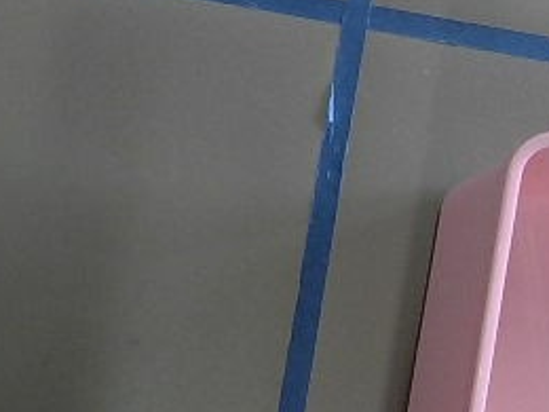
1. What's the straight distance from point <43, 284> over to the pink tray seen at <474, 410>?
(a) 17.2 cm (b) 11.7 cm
a
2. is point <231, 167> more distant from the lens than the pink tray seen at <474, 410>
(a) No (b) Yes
b
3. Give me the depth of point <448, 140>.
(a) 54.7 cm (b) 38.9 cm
b
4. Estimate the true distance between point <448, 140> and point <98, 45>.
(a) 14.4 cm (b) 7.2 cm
a
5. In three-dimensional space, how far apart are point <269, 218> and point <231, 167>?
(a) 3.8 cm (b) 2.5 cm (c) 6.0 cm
b
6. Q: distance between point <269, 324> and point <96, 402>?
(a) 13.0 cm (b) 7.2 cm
b
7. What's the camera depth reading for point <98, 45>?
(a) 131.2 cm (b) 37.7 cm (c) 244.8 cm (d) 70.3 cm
b
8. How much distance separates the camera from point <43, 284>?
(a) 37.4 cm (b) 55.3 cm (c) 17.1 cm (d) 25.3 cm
a
